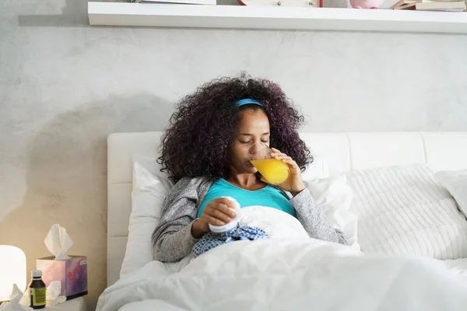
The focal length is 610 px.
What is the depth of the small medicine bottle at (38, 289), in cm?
194.8
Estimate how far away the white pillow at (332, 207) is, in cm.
207.0
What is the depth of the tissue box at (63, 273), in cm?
208.6
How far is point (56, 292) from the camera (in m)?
2.02
